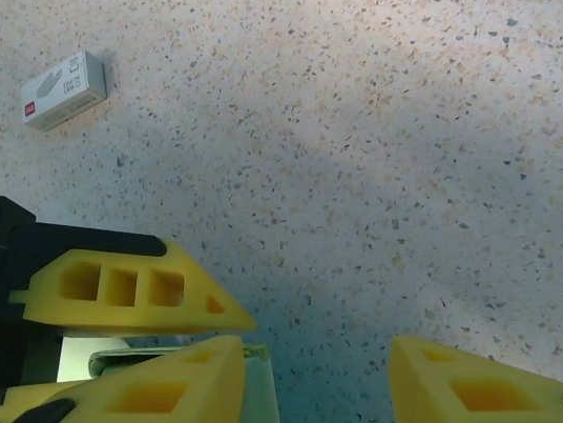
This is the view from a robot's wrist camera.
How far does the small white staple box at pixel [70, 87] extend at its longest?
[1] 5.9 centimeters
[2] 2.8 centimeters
[1]
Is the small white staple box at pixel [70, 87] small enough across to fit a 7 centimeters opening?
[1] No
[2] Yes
[2]
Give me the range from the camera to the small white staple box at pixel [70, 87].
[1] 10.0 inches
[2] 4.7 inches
[1]
